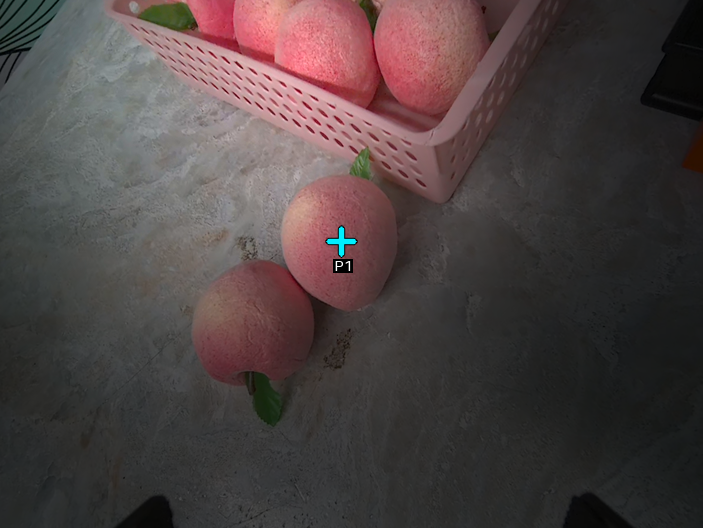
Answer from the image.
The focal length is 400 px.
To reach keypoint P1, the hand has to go left.
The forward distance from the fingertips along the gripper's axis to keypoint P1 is 15 cm.
